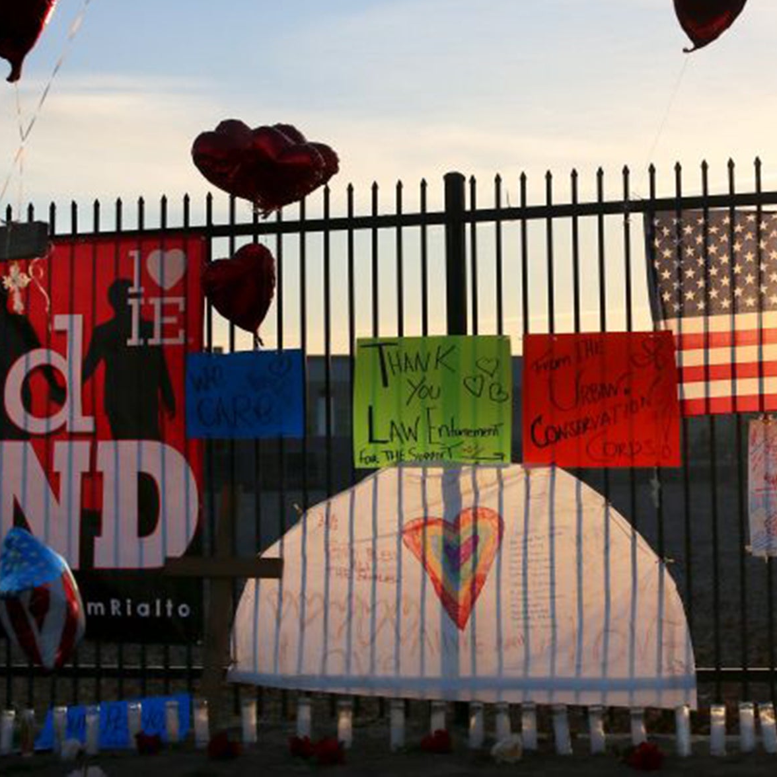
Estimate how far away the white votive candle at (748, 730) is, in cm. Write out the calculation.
Edge pixels: (747, 702), (748, 752)
Actual span ≈ 25.4 cm
Span in pixels = sqrt((748 - 747)^2 + (752 - 702)^2) = 50 px
Focal length ≈ 1750 px
Distance from the camera = focal length * actual span / span in pixels = 1750 * 25.4 / 50 = 889.0 cm
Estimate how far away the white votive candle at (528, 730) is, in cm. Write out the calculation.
Edge pixels: (529, 704), (529, 750)
Actual span ≈ 23.9 cm
Span in pixels = 750 - 704 = 46 px
Distance from the camera = focal length * actual span / span in pixels = 1750 * 23.9 / 46 = 909.2 cm
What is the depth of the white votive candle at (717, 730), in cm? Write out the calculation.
Edge pixels: (717, 705), (717, 756)
Actual span ≈ 25.4 cm
Span in pixels = 756 - 705 = 51 px
Distance from the camera = focal length * actual span / span in pixels = 1750 * 25.4 / 51 = 871.6 cm
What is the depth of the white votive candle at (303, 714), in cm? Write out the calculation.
Edge pixels: (303, 696), (303, 738)
Actual span ≈ 22.3 cm
Span in pixels = 738 - 696 = 42 px
Distance from the camera = focal length * actual span / span in pixels = 1750 * 22.3 / 42 = 929.2 cm
